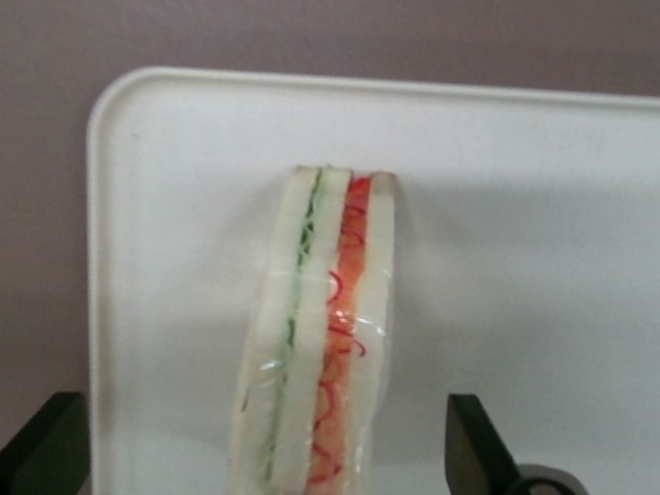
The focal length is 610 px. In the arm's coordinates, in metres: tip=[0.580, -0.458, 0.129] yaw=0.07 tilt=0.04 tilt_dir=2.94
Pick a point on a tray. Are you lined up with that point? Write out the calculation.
Tray: at (607, 260)
Going straight down, the gripper lands at: (286, 335)
Offset right in the picture ≈ 0.144 m
Offset up in the picture ≈ 0.006 m
Picture right, in the arm's axes = (cos(yaw), sin(yaw)) = (cos(0.07), sin(0.07)) = (0.998, 0.070)
Picture up, in the arm's axes = (-sin(yaw), cos(yaw)) = (-0.070, 0.998)
Move = offset right × picture right + offset up × picture up = 0.144 × (0.998, 0.070) + 0.006 × (-0.070, 0.998) = (0.143, 0.016) m
Target = tip + move = (0.580, -0.458) + (0.143, 0.016) = (0.723, -0.442) m
Distance to move = √(0.143² + 0.016²) = 0.144 m
Lined up (within 0.02 m)? 0.144 ≥ 0.02, so no
